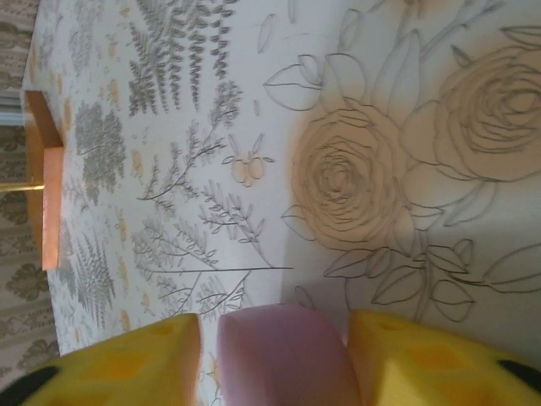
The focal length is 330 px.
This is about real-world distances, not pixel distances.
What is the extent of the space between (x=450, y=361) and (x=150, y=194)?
0.175 m

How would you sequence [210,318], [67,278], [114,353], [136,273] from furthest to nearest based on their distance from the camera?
[67,278]
[136,273]
[210,318]
[114,353]

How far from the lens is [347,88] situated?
0.300ft

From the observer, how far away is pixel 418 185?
8.0 cm

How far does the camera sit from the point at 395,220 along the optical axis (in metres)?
0.085

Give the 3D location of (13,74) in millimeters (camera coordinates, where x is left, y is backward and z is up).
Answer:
(422, -530, 208)

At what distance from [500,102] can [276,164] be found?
6.7cm

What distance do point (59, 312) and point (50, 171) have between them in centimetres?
26.0

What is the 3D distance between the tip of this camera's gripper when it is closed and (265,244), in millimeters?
37

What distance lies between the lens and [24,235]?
0.611m

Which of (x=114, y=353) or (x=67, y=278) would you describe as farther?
(x=67, y=278)

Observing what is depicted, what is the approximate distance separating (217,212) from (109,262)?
0.179m

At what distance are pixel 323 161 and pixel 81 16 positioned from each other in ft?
0.881

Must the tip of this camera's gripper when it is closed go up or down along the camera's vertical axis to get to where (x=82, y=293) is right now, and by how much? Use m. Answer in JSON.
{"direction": "down", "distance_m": 0.068}

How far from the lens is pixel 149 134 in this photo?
7.46 inches

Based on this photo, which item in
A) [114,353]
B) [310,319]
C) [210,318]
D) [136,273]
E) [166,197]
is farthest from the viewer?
[136,273]

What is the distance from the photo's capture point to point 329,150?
98 millimetres

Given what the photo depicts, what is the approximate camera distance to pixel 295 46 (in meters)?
0.103

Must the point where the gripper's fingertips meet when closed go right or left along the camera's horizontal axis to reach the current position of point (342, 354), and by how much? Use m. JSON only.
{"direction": "right", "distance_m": 0.018}

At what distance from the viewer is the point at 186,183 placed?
164 millimetres

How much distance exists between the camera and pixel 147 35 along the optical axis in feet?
0.584

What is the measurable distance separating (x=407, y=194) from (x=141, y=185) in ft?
0.558

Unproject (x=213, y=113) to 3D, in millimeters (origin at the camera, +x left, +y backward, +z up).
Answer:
(25, -140, 38)

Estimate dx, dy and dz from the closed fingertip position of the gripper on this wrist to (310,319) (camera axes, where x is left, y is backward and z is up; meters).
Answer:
(-0.010, -0.003, 0.002)

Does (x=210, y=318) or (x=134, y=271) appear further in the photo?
(x=134, y=271)

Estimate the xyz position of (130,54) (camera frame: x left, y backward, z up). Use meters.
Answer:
(0.086, -0.197, 0.089)

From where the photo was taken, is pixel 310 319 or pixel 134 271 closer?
pixel 310 319
